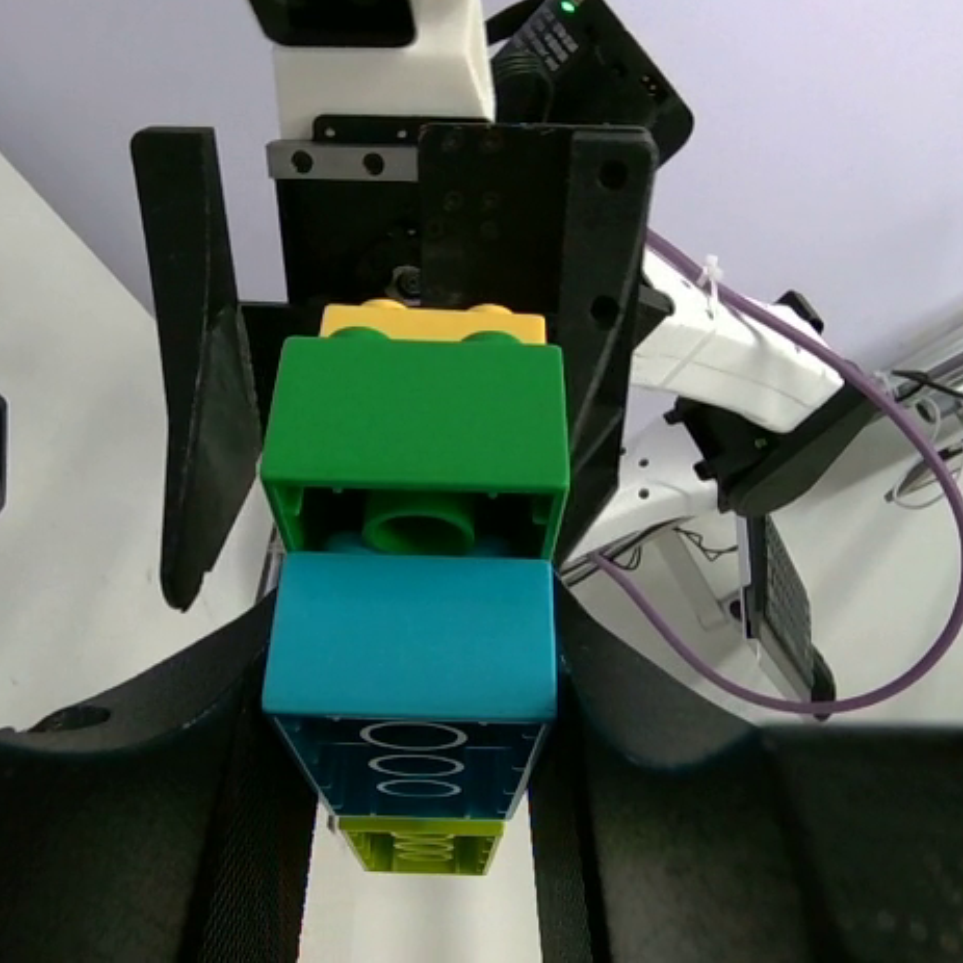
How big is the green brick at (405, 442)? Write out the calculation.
Actual size ≈ 3.2 cm
Edge pixels: (268, 438), (567, 448)
Apparent size = √((567 - 268)² + (448 - 438)²) = 299 px
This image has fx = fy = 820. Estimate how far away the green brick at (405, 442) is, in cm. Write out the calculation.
Depth = focal length × actual size / apparent size = 820 × 3.2 / 299 = 8.8 cm
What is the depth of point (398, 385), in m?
0.091
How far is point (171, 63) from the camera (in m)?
0.636
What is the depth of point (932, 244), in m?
0.783
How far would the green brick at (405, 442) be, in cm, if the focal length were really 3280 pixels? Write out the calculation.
Depth = focal length × actual size / apparent size = 3280 × 3.2 / 299 = 35.1 cm
